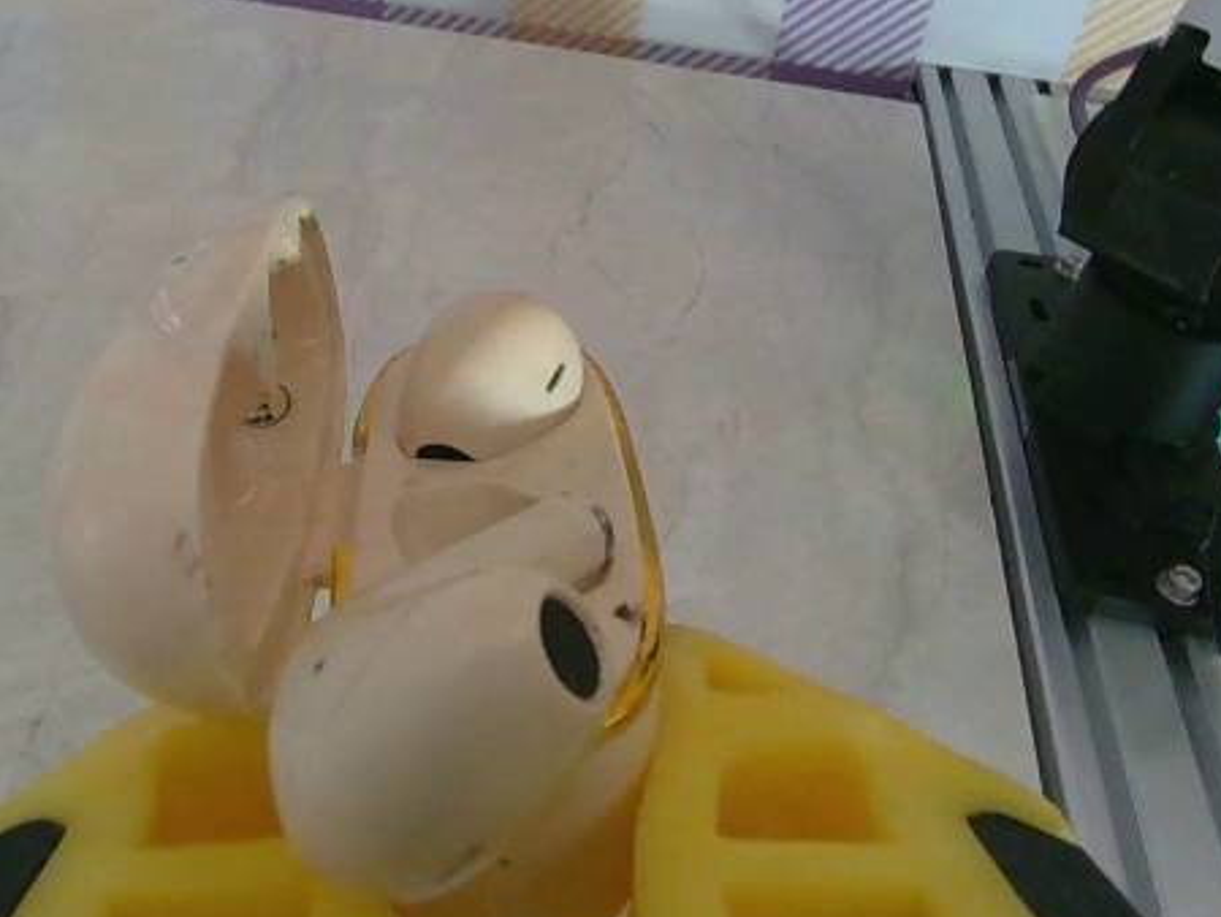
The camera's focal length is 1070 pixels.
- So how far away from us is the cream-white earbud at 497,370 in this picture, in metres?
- ~0.085 metres
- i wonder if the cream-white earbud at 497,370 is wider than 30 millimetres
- No
